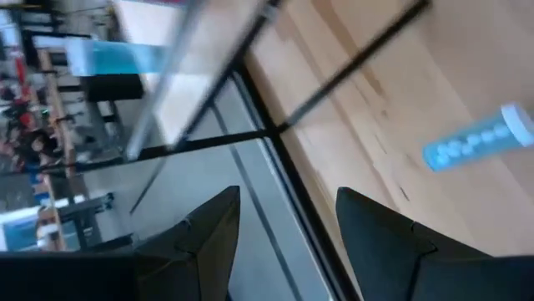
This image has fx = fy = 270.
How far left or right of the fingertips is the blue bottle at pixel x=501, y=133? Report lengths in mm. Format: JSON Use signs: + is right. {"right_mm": 131}
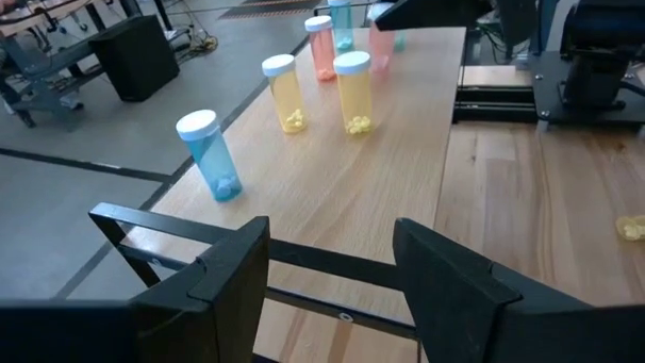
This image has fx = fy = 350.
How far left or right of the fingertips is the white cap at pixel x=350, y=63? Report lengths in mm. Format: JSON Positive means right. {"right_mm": 20}
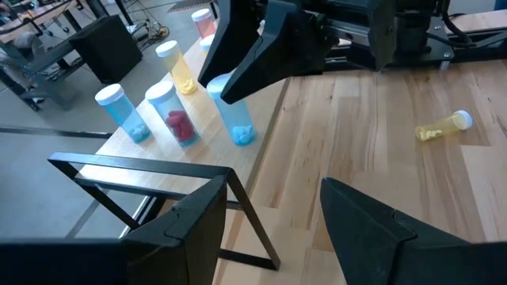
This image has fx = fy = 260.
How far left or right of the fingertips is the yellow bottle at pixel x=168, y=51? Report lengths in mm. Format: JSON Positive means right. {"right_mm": -109}
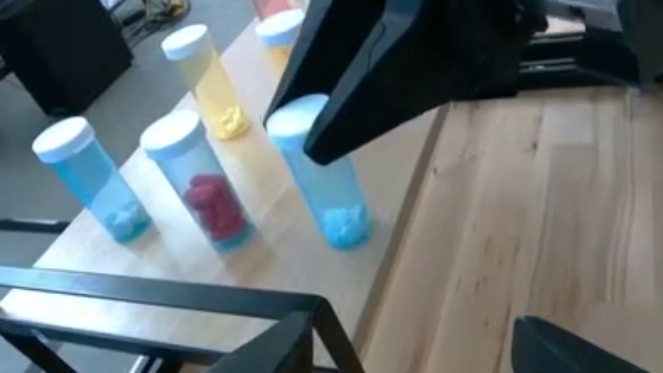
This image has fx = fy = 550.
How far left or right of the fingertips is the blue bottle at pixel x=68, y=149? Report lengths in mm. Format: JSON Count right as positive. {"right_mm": -145}
